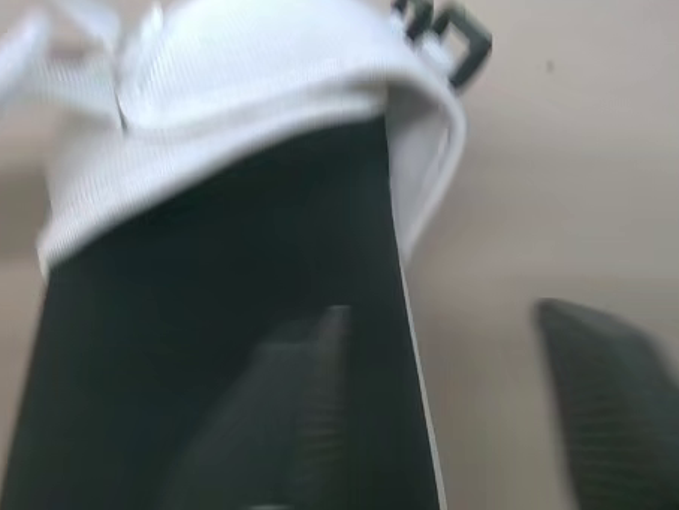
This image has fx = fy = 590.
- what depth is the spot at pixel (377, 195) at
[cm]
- 12.7 cm
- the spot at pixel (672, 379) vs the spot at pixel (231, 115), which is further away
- the spot at pixel (231, 115)
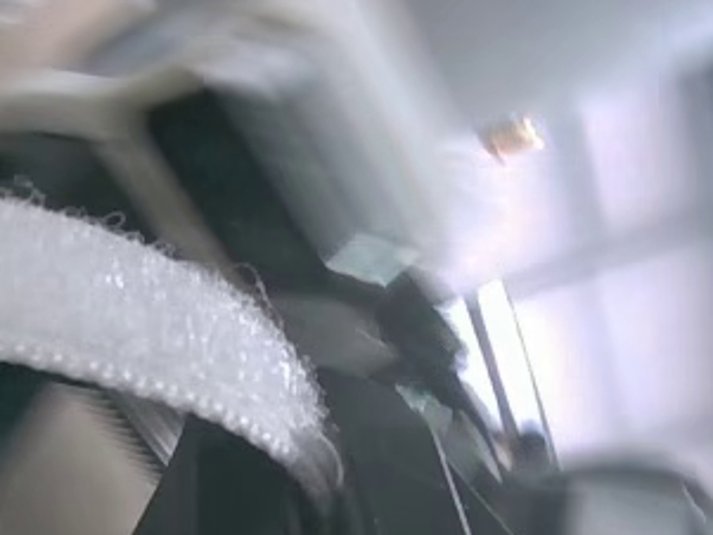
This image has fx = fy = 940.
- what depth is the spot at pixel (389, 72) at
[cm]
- 14.3 cm
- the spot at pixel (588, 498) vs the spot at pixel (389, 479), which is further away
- the spot at pixel (588, 498)
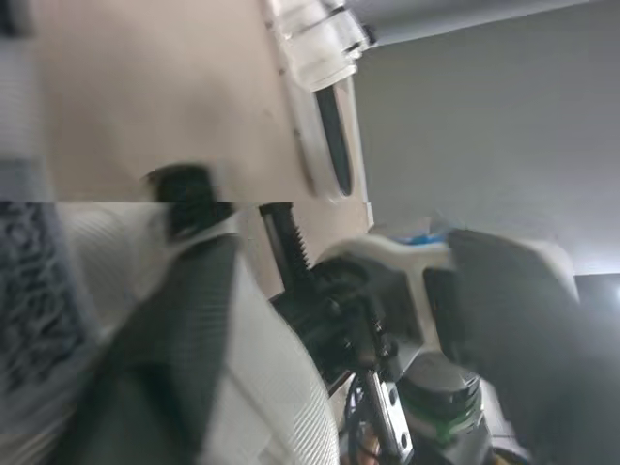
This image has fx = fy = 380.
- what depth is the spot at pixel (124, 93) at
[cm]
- 13.6 cm
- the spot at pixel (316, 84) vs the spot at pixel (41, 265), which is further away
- the spot at pixel (316, 84)
